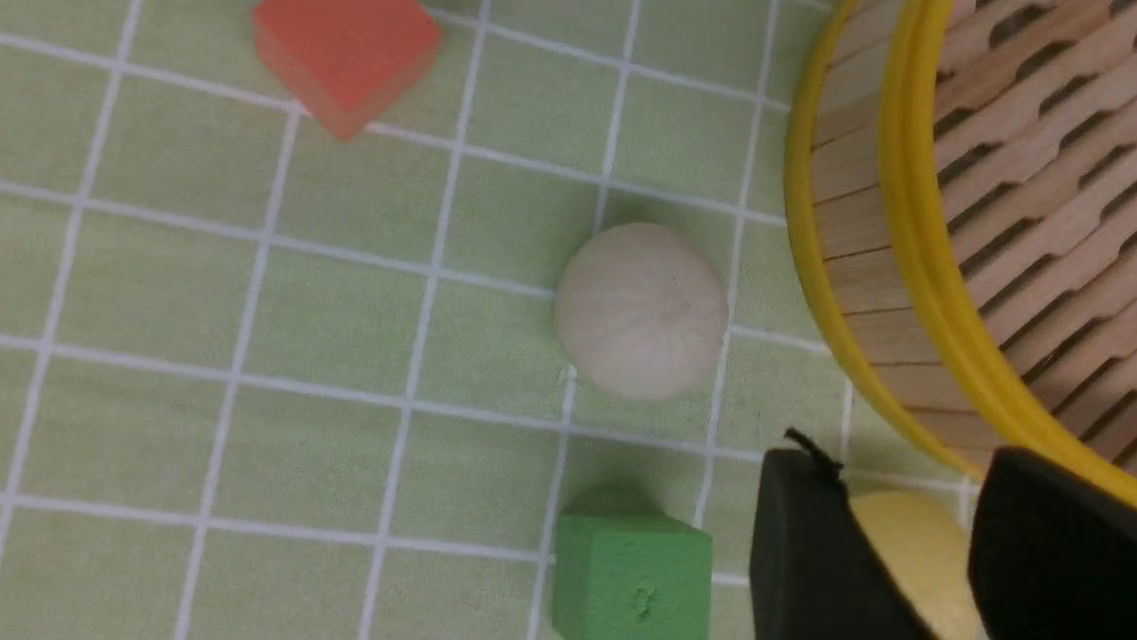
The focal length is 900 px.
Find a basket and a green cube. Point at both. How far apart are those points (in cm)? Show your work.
Basket: pixel (990, 127), depth ~ 30.2 cm
Green cube: pixel (634, 558), depth ~ 25.0 cm
Offset in the image plane ~ 17.8 cm
Depth offset = 30.2 - 25.0 = 5.2 cm
Total distance = sqrt(offset in the image plane**2 + depth offset**2) = sqrt(17.8**2 + 5.2**2) = 18.5 cm
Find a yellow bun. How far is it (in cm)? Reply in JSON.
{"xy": [919, 538], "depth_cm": 27.8}
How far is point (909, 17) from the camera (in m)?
0.258
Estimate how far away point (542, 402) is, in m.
0.283
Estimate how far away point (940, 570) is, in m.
0.275
